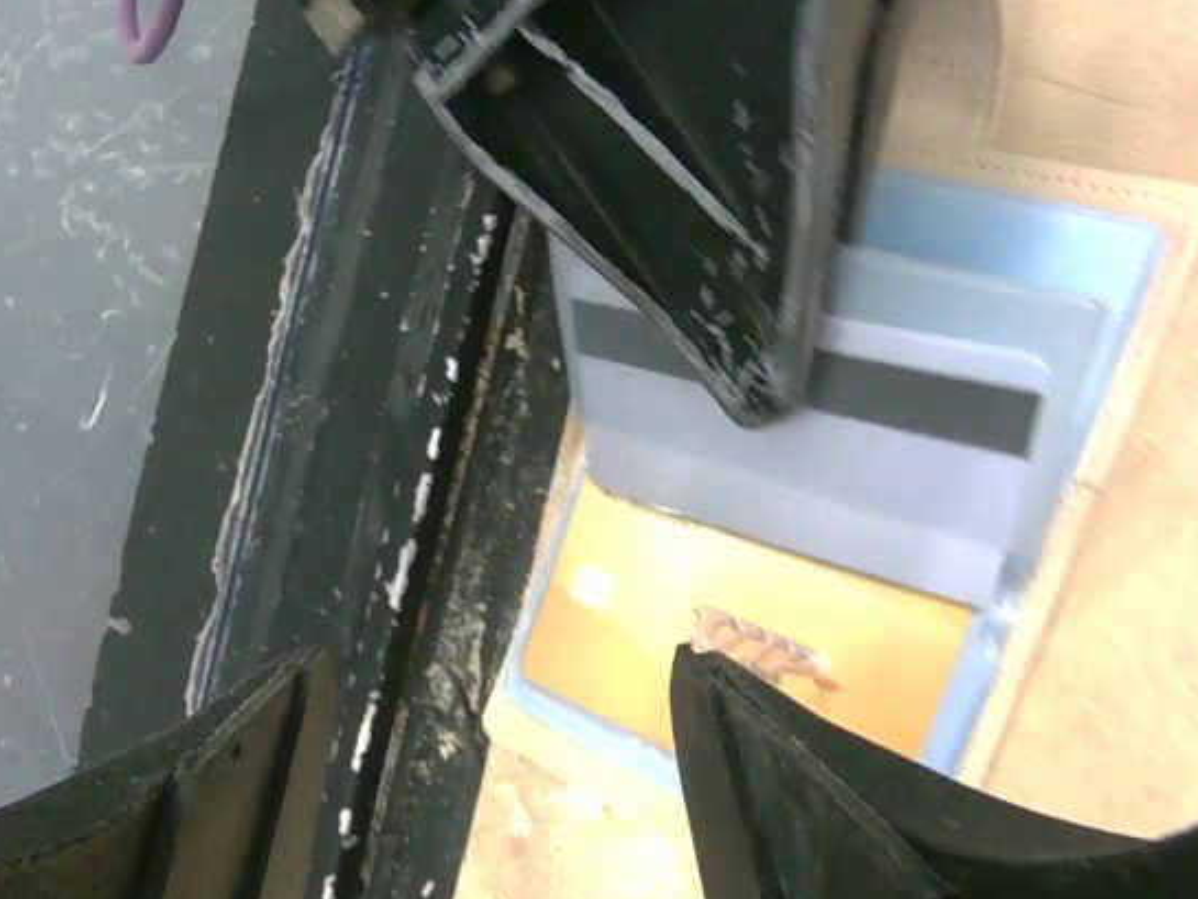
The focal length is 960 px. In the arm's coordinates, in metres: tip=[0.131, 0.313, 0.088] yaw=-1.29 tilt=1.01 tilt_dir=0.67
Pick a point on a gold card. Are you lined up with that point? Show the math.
Gold card: pixel (849, 638)
Where the gripper would land, going straight down: (673, 607)
Offset right in the image ≈ 0.037 m
Offset up in the image ≈ -0.005 m
Image right, in the arm's axes = (cos(yaw), sin(yaw)) = (cos(-1.29), sin(-1.29)) = (0.277, -0.961)
Image up, in the arm's axes = (-sin(yaw), cos(yaw)) = (0.961, 0.277)
Move = offset right · image right + offset up · image up = 0.037 · (0.277, -0.961) + (-0.005) · (0.961, 0.277) = (0.005, -0.037) m
New position = tip + move = (0.131, 0.313) + (0.005, -0.037) = (0.136, 0.276) m
Distance to move = √(0.005² + (-0.037)²) = 0.037 m
Lined up (within 0.02 m)? 0.037 ≥ 0.02, so no
